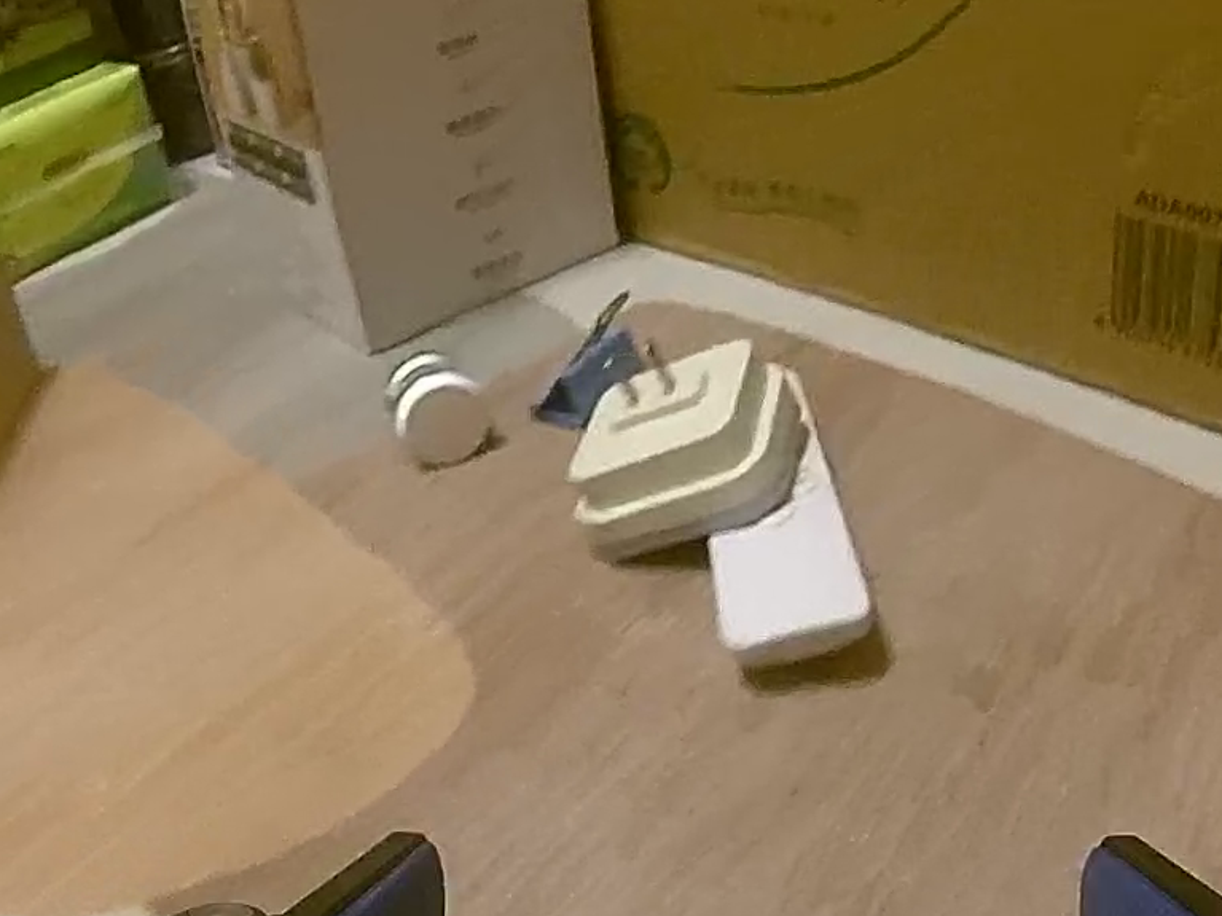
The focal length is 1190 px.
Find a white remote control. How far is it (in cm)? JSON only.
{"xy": [787, 575], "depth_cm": 31.6}
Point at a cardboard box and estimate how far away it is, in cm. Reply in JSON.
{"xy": [399, 64], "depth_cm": 41.5}
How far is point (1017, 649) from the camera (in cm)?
31.4
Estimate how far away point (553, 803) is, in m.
0.284
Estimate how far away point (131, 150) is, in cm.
61.4
